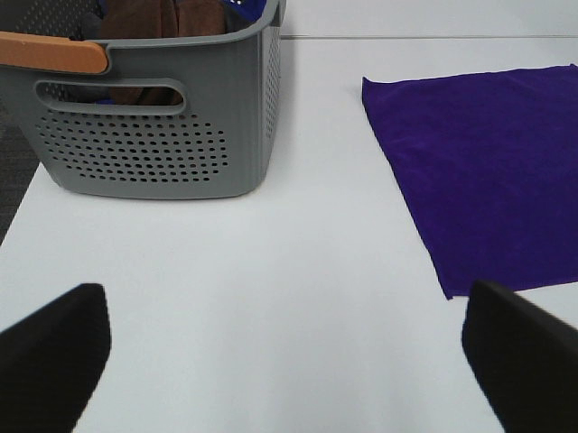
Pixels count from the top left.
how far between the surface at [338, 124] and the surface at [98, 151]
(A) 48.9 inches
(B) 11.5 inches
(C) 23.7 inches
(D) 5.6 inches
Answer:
B
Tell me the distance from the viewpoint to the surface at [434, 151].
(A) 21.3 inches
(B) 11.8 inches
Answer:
A
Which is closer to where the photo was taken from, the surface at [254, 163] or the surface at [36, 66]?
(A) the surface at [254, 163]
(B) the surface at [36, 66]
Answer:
B
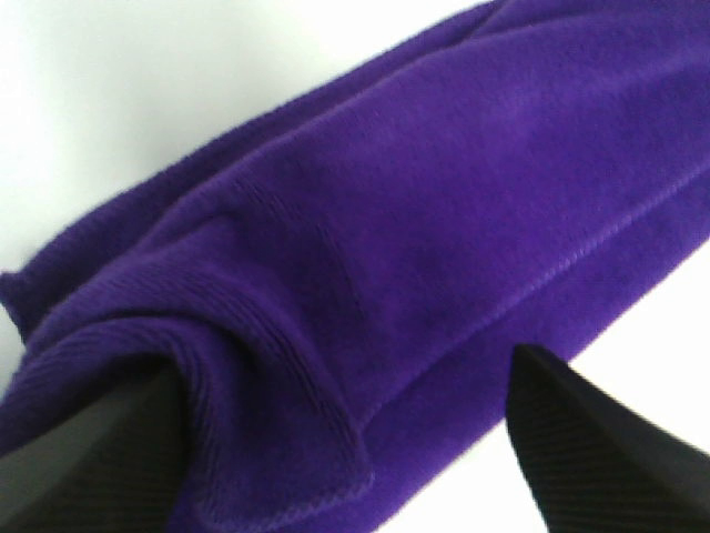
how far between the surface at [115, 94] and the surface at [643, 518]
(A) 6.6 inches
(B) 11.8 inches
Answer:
A
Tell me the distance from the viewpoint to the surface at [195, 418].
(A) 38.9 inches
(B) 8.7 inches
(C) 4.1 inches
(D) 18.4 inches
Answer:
C
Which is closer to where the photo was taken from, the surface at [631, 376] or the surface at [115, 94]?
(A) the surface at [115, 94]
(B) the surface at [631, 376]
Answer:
A
